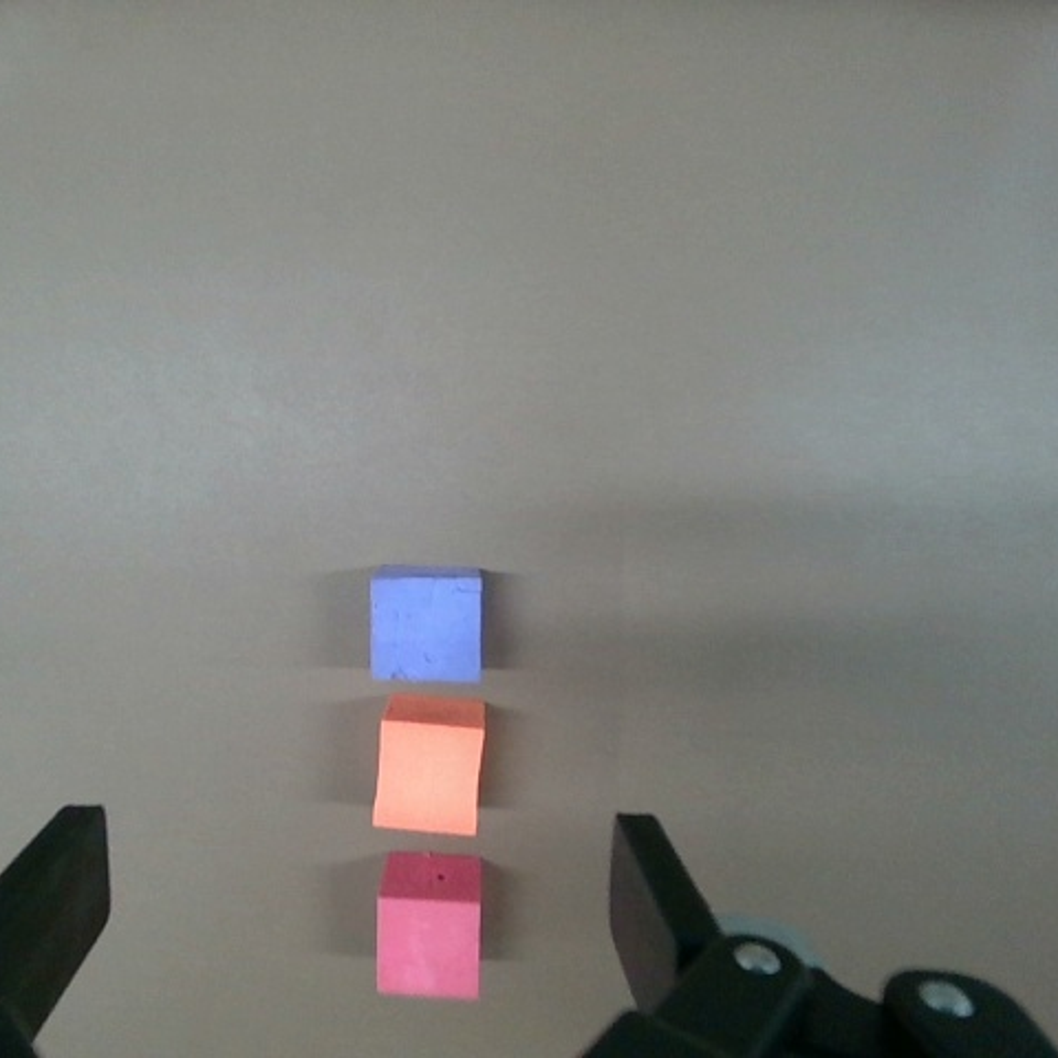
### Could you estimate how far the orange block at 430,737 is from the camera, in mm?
487 mm.

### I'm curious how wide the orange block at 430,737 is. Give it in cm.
5.7 cm.

